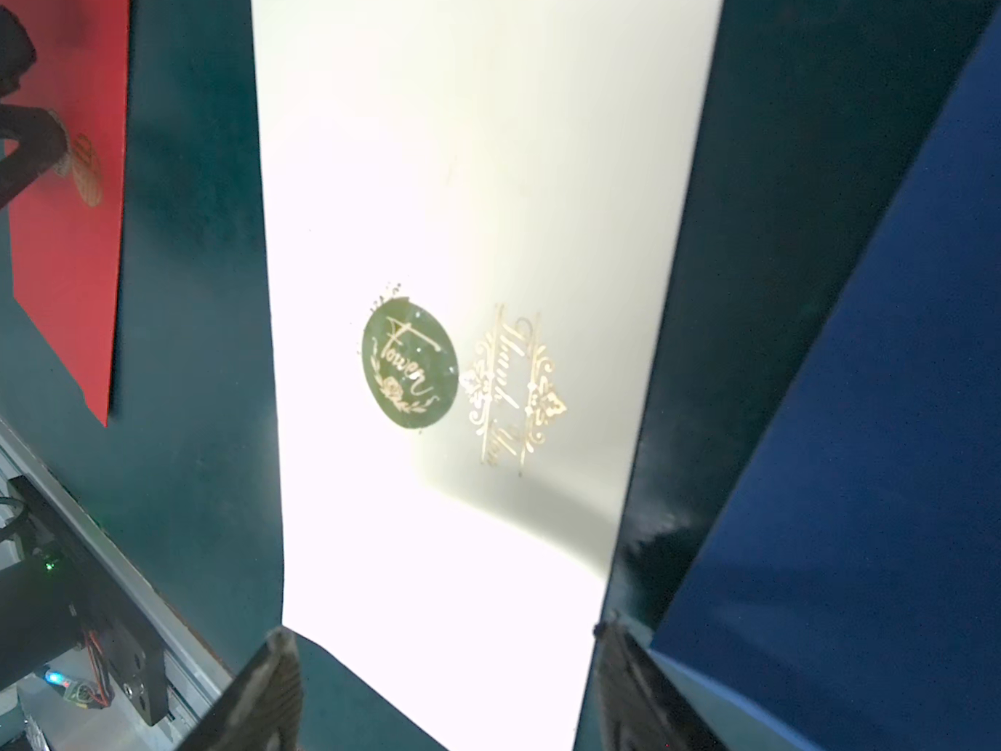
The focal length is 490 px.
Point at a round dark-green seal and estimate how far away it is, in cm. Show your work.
Pixel: (408, 349)
Edges: (380, 305), (437, 420)
Size in the image = √((437 - 380)² + (420 - 305)²) = 128 px
Actual size ≈ 3.0 cm
Depth = focal length × actual size / size in the image = 490 × 3.0 / 128 = 11.5 cm
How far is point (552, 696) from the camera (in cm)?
12.1
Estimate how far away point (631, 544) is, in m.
0.10
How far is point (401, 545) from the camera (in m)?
0.14
